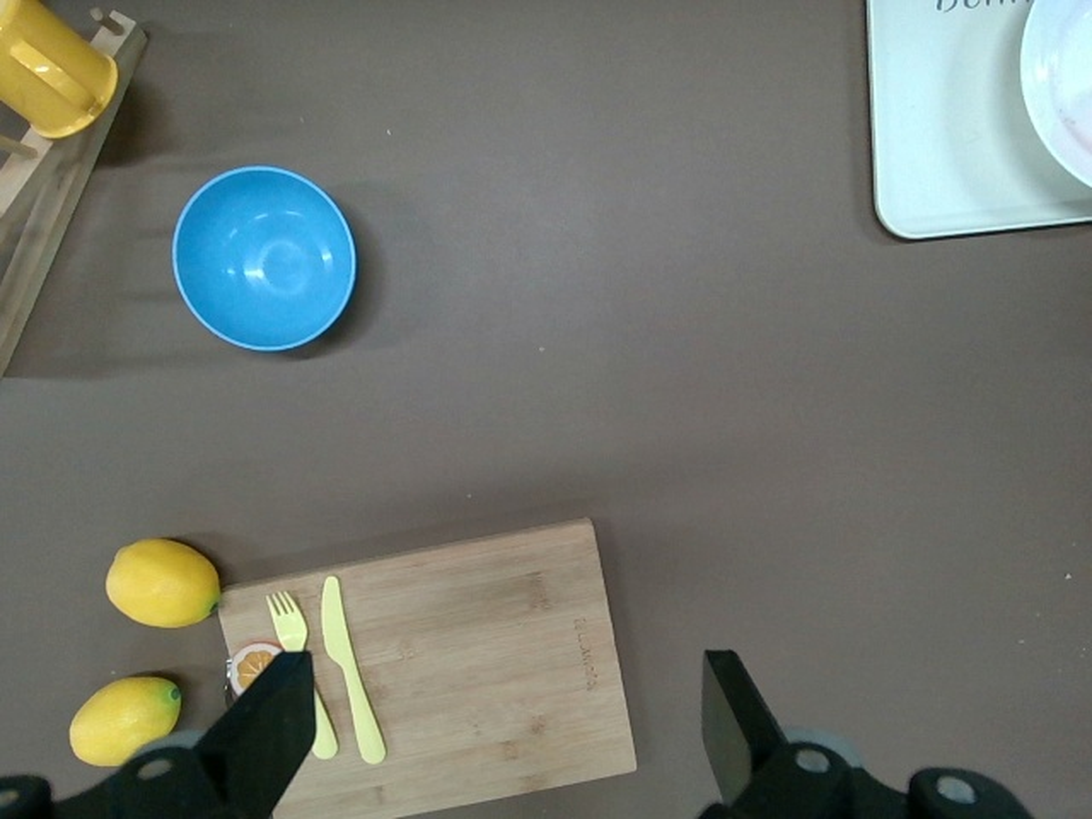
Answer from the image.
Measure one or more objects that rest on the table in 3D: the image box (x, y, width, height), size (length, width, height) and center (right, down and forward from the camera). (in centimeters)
- yellow lemon: [106, 539, 114, 89]; [8.0, 6.0, 5.8]; [-30.5, 13.8, 54.3] cm
- blue bowl: [172, 166, 185, 185]; [13.3, 12.4, 5.0]; [-21.6, -11.6, 52.2] cm

